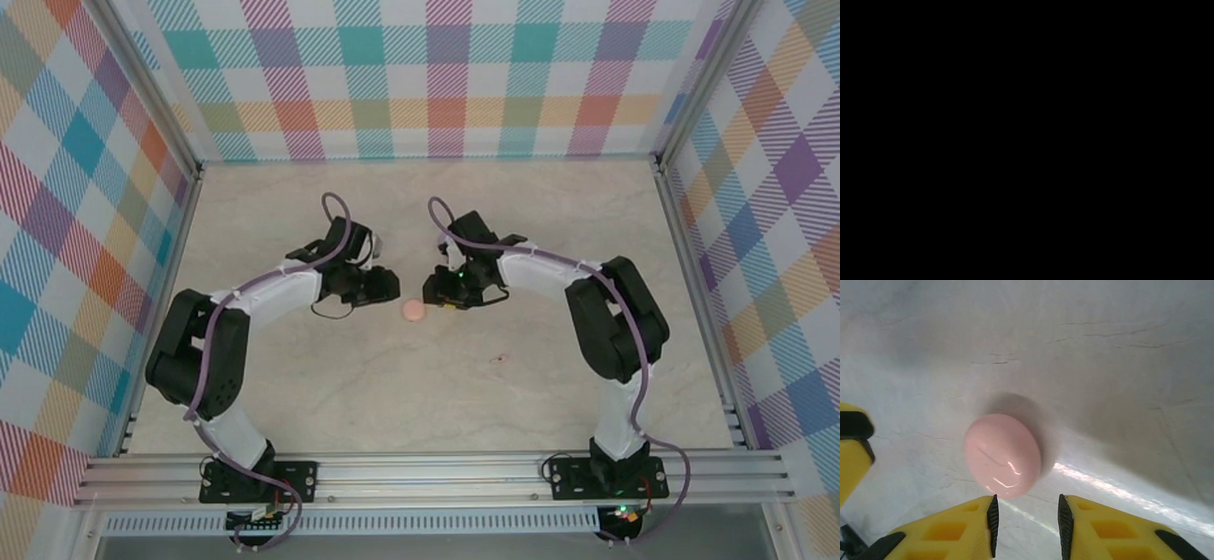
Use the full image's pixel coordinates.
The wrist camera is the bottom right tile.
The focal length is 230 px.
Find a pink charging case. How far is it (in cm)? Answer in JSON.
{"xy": [1002, 455], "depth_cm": 11.8}
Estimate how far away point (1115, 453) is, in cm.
10.4
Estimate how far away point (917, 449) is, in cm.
20.4
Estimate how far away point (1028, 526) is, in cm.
14.9
